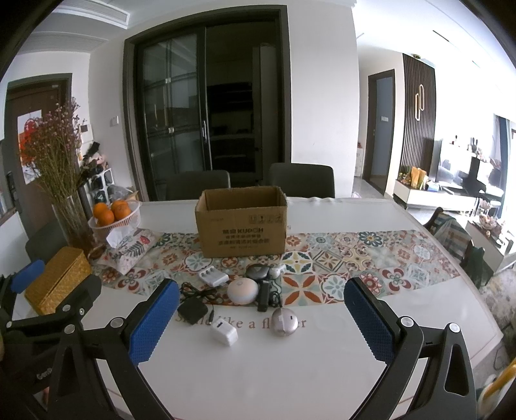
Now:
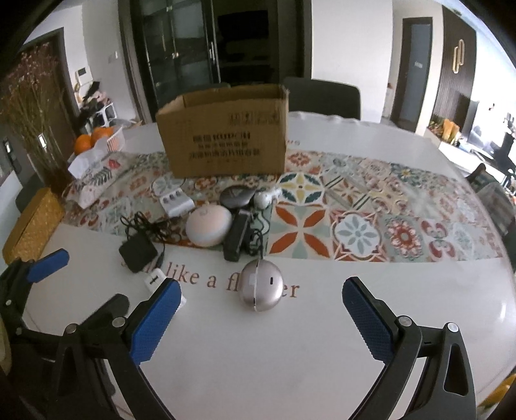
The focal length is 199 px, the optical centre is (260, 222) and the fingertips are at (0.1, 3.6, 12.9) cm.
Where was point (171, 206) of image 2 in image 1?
[211, 279]
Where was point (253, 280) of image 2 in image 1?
[281, 318]
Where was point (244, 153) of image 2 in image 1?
[258, 242]
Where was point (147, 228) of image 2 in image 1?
[196, 294]
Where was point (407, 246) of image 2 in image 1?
[371, 288]
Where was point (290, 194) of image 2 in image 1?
[290, 267]
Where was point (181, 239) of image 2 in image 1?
[223, 301]
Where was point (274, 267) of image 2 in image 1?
[291, 310]
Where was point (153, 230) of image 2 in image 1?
[202, 295]
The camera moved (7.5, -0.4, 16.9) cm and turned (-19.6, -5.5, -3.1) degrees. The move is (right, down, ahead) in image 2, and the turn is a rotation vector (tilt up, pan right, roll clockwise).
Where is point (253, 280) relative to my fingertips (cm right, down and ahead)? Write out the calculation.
Same point in image 1: (281, 318)
Lens distortion: small
With the camera's turn undone = (281, 318) rotated by (19.6, 5.5, 3.1) degrees = (295, 246)
Parallax in x = 295 - 253 = 42 px
Pixels from centre = 295 - 260 = 35 px
Depth = (focal length * move right - pixels from centre * move ahead) / parallax = (199 * 7.5 - 35 * 16.9) / 42 = (1492.5 - 591.5) / 42 = 901 / 42 = 21.5 cm
Right of the camera ~ -0.8 cm
Down from the camera ~ 6.4 cm
Offset = (right, down, depth) - fingertips = (-0.8, 6.4, 21.5) - (0.1, 3.6, 12.9) = (-0.9, 2.8, 8.6) cm
Is that point where the fingertips would close? no
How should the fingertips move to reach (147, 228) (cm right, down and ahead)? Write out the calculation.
Same point in image 1: (196, 294)
Lens distortion: too large to triangulate
Depth by eye ~ 27.8 cm
Right of the camera ~ -18.0 cm
Down from the camera ~ 1.0 cm
Offset = (right, down, depth) - fingertips = (-18.0, 1.0, 27.8) - (0.1, 3.6, 12.9) = (-18.1, -2.6, 14.9) cm
Is that point where the fingertips would close? no
